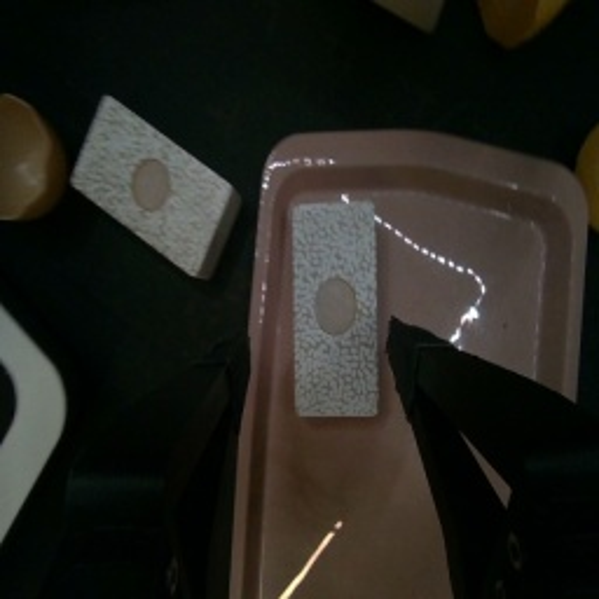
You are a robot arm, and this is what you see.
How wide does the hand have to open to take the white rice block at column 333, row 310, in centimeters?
Approximately 3.4 cm

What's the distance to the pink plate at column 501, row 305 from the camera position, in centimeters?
Approximately 17.1 cm

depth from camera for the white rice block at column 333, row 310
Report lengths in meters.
Approximately 0.159 m

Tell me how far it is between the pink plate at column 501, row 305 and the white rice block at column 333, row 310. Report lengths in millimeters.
Approximately 81 mm

